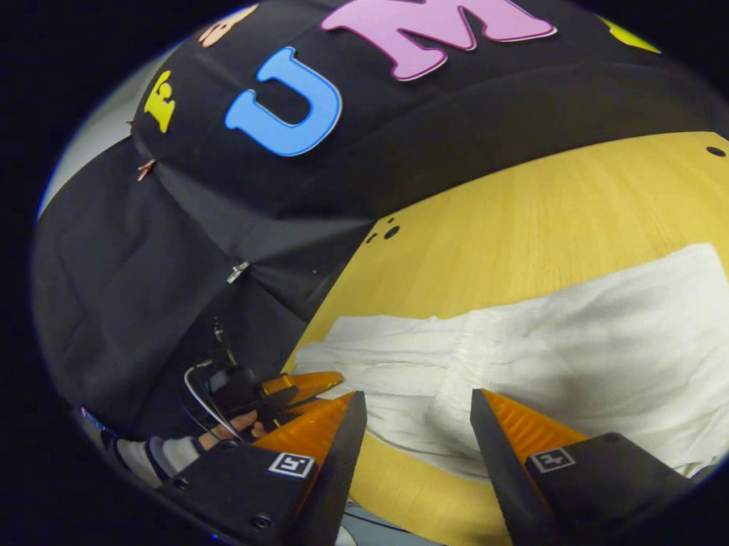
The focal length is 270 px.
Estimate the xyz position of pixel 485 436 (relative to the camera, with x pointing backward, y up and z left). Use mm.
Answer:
(-91, -92, -55)

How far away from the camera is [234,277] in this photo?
0.875 m

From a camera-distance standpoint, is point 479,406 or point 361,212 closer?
point 479,406

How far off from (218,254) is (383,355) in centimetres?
77.7

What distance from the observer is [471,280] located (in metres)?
0.344

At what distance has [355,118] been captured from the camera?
0.465 m

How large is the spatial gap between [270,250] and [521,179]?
811 mm

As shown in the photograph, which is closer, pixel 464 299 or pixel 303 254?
pixel 464 299

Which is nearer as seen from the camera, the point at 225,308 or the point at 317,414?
the point at 317,414

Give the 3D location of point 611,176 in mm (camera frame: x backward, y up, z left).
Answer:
(-247, 200, -396)

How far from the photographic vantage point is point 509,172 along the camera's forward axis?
0.498 m

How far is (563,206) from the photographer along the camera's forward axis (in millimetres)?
301

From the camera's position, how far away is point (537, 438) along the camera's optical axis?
66 mm

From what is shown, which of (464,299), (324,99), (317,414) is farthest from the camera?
(324,99)

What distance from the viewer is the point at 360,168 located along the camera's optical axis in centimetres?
60.6

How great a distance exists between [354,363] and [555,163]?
613 millimetres

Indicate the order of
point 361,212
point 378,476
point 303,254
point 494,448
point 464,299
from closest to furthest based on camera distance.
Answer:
point 494,448 → point 378,476 → point 464,299 → point 361,212 → point 303,254

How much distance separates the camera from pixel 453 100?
0.368 m

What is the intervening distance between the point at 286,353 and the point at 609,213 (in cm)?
110.0

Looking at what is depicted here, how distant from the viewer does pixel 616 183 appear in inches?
9.10

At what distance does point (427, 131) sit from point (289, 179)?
41.5cm

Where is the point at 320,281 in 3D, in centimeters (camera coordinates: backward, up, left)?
(-97.2, -3.7, 16.8)

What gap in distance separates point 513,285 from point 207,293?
0.932 m
